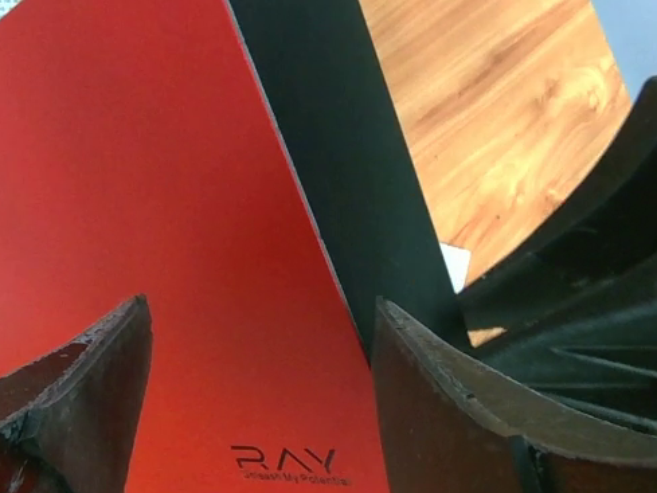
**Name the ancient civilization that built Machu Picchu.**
The Inca

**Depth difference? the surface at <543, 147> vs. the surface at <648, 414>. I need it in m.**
About 0.316m

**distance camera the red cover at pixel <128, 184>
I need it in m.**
About 0.158m

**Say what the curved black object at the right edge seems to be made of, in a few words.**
Black plastic

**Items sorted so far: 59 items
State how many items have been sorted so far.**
59 items

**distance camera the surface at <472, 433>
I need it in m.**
About 0.079m

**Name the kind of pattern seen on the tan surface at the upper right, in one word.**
Woodgrain

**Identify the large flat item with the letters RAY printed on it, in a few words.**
A red notebook or folder

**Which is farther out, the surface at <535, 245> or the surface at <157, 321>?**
The surface at <535, 245>

